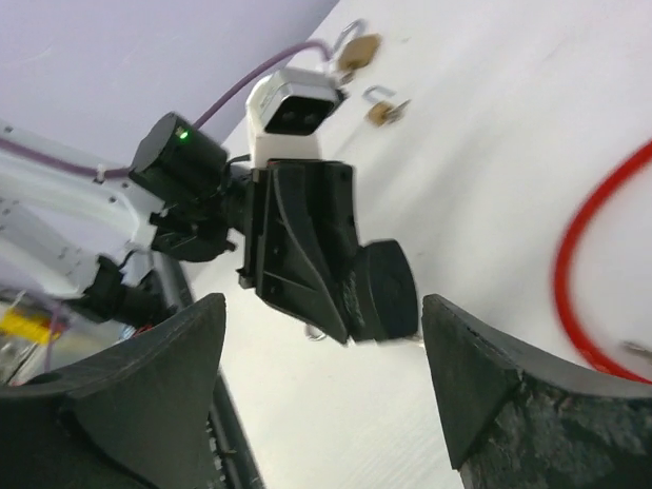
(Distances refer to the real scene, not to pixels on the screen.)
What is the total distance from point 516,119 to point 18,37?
77.2 cm

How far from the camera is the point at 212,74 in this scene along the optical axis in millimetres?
827

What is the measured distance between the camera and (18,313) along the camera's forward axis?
0.850m

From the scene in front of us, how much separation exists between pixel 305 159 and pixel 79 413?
0.867ft

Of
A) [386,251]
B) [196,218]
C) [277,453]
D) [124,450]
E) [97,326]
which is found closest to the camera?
[124,450]

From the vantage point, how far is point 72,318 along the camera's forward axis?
0.888 m

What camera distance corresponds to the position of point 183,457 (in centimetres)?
10.6

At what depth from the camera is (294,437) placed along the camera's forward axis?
0.395m

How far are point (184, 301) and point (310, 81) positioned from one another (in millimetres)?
472

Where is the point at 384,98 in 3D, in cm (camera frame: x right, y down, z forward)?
(8.0, -19.8, 56.1)

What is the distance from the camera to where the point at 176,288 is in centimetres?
67.8

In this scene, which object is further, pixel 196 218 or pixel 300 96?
pixel 196 218

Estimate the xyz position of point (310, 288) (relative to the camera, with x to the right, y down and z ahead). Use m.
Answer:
(-0.010, 0.029, 0.271)

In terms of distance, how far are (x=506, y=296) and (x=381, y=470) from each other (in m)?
0.173

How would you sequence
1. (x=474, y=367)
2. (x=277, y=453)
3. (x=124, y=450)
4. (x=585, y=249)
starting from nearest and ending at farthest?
(x=124, y=450) → (x=474, y=367) → (x=585, y=249) → (x=277, y=453)

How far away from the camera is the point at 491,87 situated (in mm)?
449

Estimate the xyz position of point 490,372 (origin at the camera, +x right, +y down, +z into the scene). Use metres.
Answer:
(0.035, 0.028, 0.088)

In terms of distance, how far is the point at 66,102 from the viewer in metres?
0.743

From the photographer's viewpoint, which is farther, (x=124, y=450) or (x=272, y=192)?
(x=272, y=192)

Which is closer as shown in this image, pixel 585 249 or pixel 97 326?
pixel 585 249

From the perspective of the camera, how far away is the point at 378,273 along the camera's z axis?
0.228m

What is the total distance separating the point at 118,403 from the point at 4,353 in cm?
125.9

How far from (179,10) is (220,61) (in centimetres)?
11.1
